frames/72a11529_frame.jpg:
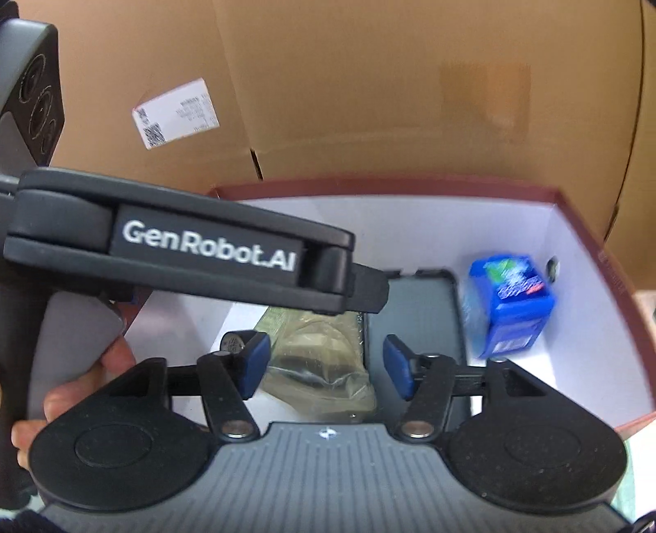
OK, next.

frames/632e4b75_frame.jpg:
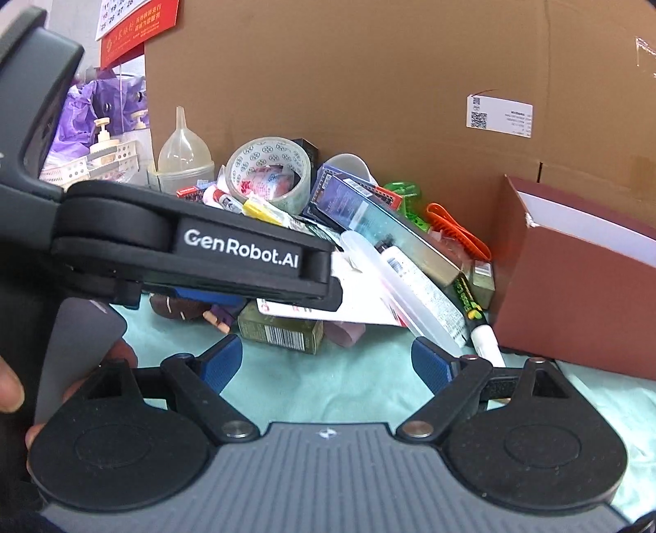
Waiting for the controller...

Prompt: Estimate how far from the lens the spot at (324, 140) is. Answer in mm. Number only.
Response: 356

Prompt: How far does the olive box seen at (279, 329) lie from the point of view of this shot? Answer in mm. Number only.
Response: 197

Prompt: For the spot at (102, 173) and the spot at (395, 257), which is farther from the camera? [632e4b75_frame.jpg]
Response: spot at (102, 173)

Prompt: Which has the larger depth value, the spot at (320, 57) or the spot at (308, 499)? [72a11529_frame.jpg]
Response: spot at (320, 57)

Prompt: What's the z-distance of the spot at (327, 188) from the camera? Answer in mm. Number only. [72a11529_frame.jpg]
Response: 178

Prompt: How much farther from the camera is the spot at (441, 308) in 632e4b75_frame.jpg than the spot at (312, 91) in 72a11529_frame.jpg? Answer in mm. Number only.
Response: 59

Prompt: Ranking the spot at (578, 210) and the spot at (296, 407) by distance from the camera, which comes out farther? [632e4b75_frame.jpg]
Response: spot at (578, 210)

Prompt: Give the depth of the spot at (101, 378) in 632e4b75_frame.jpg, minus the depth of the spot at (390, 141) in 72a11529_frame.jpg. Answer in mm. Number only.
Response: -111

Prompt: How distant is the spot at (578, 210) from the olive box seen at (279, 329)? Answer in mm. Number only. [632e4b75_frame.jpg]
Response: 334

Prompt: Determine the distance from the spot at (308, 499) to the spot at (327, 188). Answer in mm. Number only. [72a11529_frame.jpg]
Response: 163

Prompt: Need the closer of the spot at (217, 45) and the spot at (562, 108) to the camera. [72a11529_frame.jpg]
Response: spot at (562, 108)

